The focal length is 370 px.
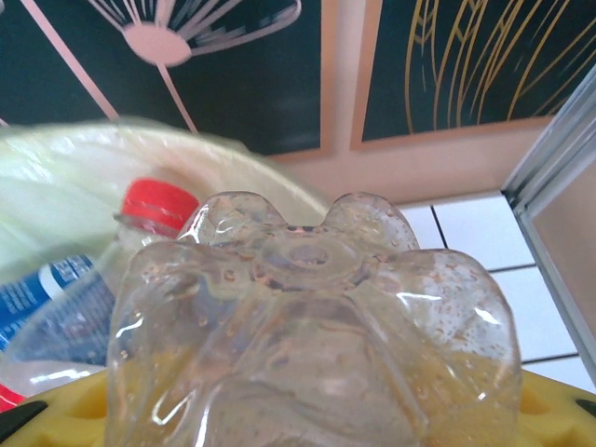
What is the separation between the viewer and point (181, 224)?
6.21 inches

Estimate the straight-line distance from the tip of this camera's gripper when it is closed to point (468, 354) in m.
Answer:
0.040

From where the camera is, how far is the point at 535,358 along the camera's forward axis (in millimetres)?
375

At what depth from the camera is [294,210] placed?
14.2 cm

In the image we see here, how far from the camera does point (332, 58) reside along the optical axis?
283 millimetres

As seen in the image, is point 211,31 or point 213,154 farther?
point 211,31

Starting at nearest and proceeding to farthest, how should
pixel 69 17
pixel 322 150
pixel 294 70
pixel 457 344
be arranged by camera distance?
pixel 457 344, pixel 69 17, pixel 294 70, pixel 322 150

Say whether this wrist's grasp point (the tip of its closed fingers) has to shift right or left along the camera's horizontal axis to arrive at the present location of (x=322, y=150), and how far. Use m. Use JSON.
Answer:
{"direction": "right", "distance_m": 0.023}

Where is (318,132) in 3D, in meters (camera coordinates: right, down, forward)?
(0.019, -0.091, 0.352)

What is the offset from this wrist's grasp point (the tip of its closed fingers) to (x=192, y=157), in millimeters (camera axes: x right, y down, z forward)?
(-44, -62, 52)

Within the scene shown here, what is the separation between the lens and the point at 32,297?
15.8 cm

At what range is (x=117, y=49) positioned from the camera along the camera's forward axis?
0.251 m

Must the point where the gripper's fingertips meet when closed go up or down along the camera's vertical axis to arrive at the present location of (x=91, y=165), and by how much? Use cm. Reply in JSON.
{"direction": "up", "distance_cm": 6.0}

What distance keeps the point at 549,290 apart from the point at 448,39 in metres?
0.308

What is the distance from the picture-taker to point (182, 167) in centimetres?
15.0

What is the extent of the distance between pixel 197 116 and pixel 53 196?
6.81 inches

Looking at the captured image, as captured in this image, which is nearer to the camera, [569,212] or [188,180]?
[188,180]

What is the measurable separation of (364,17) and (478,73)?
12.6 centimetres

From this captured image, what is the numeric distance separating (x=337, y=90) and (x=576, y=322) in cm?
36.0

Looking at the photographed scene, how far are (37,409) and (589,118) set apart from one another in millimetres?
463

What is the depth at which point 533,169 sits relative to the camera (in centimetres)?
43.2

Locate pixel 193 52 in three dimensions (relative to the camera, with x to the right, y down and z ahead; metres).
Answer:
(-0.075, -0.125, 0.262)

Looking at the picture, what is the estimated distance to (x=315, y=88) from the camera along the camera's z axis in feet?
1.005

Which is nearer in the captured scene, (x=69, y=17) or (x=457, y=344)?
(x=457, y=344)

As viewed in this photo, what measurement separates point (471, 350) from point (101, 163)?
0.492 ft

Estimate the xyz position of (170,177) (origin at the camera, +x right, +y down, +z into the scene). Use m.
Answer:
(-0.054, -0.021, 0.156)

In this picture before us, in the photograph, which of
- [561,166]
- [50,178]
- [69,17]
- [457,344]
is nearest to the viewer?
[457,344]
